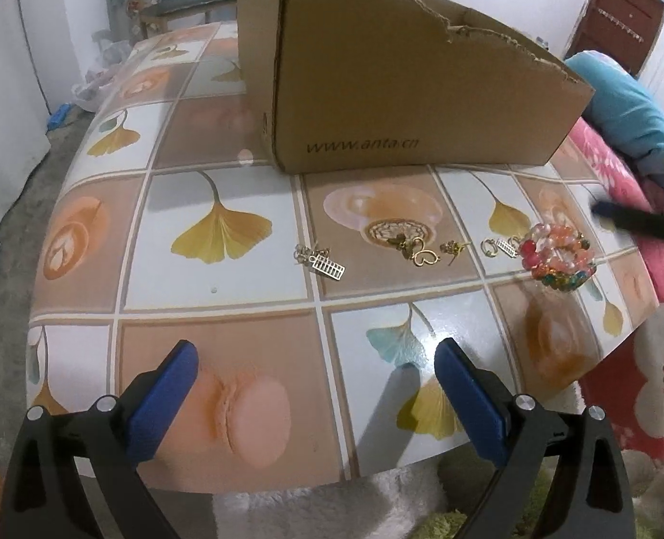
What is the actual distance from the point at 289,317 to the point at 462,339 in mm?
87

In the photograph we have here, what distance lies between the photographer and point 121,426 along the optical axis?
0.179ft

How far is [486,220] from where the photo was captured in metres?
0.183

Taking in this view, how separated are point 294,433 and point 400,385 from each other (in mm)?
50

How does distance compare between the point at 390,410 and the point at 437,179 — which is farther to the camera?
the point at 437,179

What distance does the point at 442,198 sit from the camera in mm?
184

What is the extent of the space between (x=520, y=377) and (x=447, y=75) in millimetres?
170

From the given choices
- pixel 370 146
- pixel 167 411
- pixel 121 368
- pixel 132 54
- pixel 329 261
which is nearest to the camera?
pixel 167 411

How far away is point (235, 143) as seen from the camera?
0.591 feet

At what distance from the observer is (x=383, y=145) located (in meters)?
0.169

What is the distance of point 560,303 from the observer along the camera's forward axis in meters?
0.159

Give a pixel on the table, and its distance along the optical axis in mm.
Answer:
(220, 288), 129 mm

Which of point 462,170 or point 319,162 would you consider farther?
point 462,170

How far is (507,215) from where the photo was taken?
0.190 metres

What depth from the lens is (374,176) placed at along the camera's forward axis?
0.182 m

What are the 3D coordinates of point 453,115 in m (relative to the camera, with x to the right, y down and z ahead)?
(0.079, -0.098, 0.159)

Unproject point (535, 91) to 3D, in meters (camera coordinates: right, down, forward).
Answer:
(0.151, -0.128, 0.146)

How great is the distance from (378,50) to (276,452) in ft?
0.592
